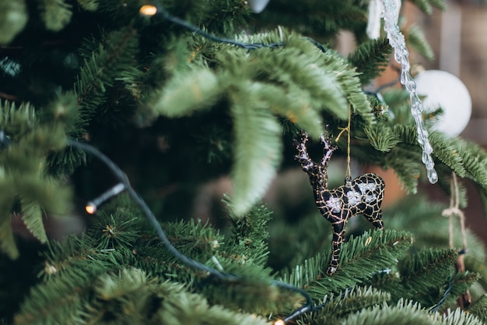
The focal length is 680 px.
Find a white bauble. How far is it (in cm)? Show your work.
Pixel: (446, 100)
Edges: (427, 70), (463, 129)
Size in pixels = sqrt((463 - 427)^2 + (129 - 70)^2) = 69 px
Real size ≈ 6.2 cm
Distance from the camera = focal length * real size / size in pixels = 680 * 6.2 / 69 = 61.1 cm
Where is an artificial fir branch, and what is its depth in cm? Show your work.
Pixel: (350, 263)
Edges: (286, 281), (411, 239)
Size in pixels = sqrt((411 - 286)^2 + (281 - 239)^2) = 132 px
Real size ≈ 9.4 cm
Distance from the camera = focal length * real size / size in pixels = 680 * 9.4 / 132 = 48.4 cm
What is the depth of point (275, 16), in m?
0.615
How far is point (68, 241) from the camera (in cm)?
46.6
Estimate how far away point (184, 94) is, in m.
0.385
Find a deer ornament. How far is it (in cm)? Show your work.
Pixel: (341, 196)
Edges: (303, 132), (376, 228)
Size in pixels = sqrt((376 - 303)^2 + (228 - 132)^2) = 121 px
Real size ≈ 8.7 cm
Distance from the camera = focal length * real size / size in pixels = 680 * 8.7 / 121 = 48.9 cm
